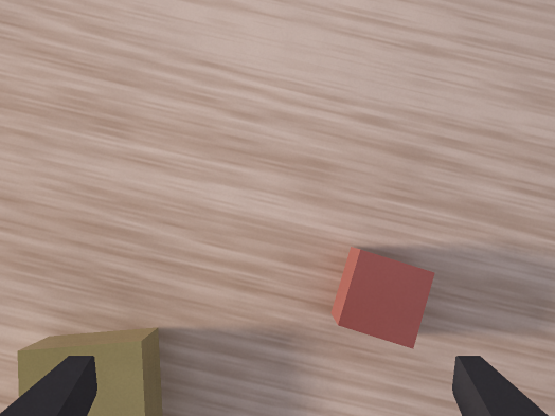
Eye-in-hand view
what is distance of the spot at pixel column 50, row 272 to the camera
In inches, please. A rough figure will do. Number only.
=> 10
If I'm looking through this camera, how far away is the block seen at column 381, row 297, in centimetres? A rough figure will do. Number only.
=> 22
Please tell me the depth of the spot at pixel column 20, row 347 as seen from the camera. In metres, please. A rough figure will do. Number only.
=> 0.25
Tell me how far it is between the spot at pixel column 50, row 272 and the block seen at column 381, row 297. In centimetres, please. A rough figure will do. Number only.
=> 14
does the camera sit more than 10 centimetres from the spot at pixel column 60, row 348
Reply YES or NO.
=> YES
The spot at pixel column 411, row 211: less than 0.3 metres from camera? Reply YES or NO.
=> YES
